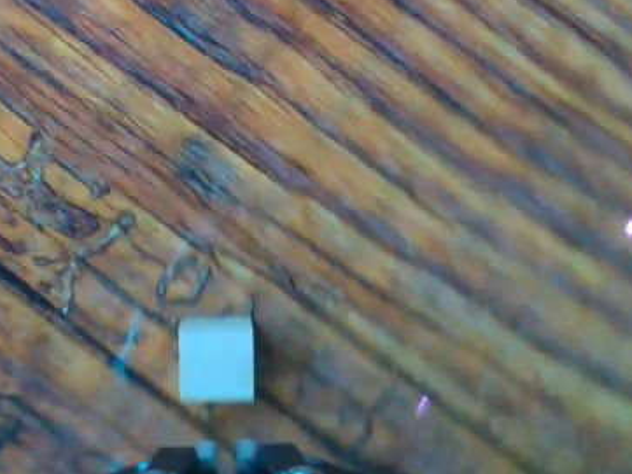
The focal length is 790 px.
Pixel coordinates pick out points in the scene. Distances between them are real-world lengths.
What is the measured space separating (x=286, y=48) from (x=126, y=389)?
0.525ft

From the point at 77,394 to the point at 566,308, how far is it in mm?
211

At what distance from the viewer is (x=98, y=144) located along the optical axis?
32.1 centimetres

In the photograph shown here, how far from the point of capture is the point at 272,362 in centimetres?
34.0

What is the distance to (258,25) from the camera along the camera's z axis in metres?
0.315

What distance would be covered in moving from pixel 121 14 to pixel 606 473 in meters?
0.281

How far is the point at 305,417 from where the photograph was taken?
0.345m

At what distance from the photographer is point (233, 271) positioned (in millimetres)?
332

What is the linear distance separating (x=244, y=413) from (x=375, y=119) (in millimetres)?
138

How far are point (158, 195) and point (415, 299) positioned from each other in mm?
117

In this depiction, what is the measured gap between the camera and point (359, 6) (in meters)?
0.316

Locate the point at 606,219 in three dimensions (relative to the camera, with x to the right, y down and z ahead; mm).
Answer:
(118, -7, 336)

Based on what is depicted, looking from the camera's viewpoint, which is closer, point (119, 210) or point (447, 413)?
point (119, 210)

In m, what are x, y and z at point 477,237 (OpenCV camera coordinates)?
(0.066, 0.000, 0.335)

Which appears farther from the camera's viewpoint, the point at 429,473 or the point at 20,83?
the point at 429,473

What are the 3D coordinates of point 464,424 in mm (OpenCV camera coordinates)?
(64, 81, 349)

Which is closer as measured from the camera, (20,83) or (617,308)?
(20,83)

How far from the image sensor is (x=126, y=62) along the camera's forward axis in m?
0.315

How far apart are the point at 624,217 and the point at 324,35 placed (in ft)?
0.468

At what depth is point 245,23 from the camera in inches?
12.40

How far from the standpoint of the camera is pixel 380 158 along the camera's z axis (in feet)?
1.073
